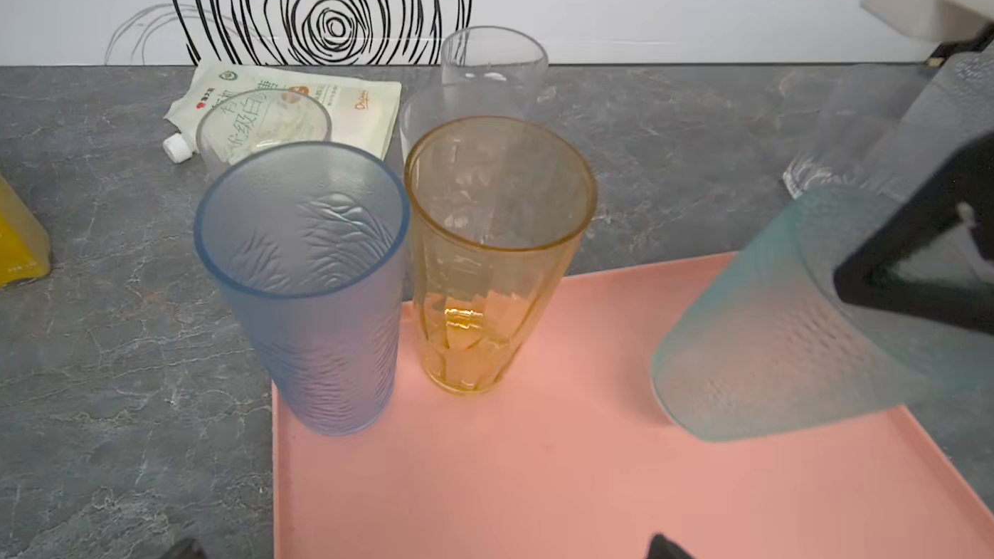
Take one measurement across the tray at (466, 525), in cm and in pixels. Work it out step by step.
Actual span ≈ 39.0 cm
Opposite edges: (275, 481), (964, 481)
Span in pixels = 964 - 275 = 689 px
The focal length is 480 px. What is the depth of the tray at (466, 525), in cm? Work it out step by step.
Depth = focal length · actual span / span in pixels = 480 · 39.0 / 689 = 27.2 cm
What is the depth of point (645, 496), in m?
0.270
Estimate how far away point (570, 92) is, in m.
0.509
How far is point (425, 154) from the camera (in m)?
0.215
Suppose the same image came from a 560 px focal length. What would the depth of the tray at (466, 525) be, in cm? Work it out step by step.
Depth = focal length · actual span / span in pixels = 560 · 39.0 / 689 = 31.7 cm
